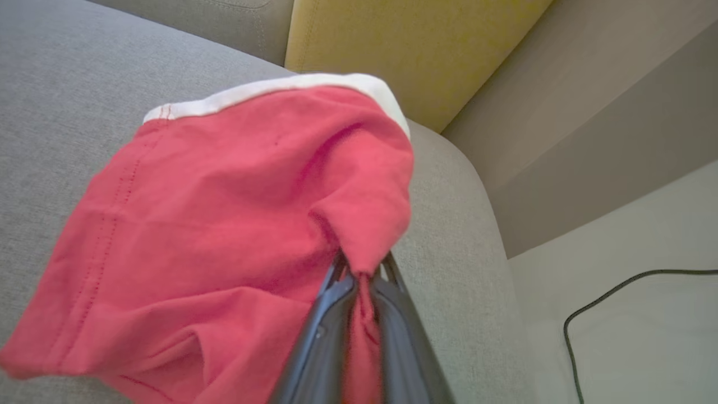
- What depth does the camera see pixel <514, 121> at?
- roughly 0.397m
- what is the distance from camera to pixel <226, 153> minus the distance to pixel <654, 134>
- roughly -0.162m
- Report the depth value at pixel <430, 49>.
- roughly 0.377m
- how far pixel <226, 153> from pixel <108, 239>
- roughly 0.073m
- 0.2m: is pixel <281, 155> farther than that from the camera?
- no
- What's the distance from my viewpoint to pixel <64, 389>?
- roughly 0.122m
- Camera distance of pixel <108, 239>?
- roughly 0.135m
